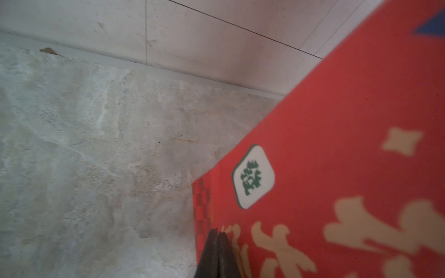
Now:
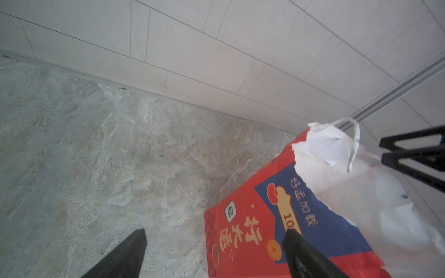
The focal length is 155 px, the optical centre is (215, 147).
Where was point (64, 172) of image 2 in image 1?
out of view
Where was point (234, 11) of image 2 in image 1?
out of view
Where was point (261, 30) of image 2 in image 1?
out of view
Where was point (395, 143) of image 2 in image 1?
out of view
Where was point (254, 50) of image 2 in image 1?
out of view
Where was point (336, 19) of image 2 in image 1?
out of view
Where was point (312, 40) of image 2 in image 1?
out of view
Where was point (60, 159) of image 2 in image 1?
out of view
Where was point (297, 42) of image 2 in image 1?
out of view
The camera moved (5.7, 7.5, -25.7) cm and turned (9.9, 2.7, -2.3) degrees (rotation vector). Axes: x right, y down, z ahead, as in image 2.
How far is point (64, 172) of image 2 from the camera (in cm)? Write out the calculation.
Match in image 1: out of view, so can't triangulate
Estimated depth ≈ 28.2 cm
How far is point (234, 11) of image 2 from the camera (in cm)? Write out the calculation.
Match in image 1: out of view, so can't triangulate
Estimated depth ≈ 36.9 cm
